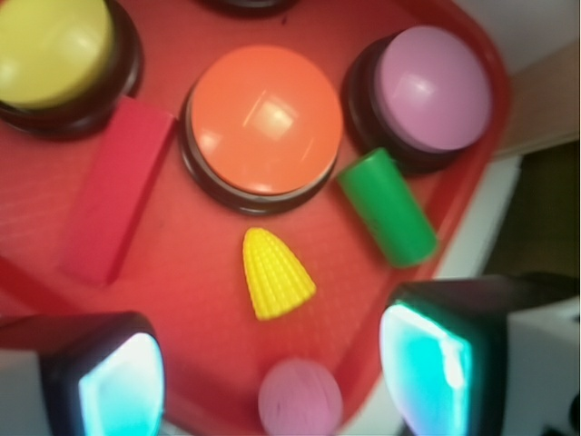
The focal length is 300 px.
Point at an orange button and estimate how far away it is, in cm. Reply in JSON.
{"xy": [265, 108], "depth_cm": 13.7}
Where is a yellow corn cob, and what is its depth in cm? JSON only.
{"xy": [279, 282], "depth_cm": 14.3}
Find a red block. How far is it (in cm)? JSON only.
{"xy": [110, 204], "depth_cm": 14.3}
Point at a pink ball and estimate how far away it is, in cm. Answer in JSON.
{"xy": [300, 395], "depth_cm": 13.5}
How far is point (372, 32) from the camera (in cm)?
19.1
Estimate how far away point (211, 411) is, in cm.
15.2
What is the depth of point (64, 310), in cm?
14.6
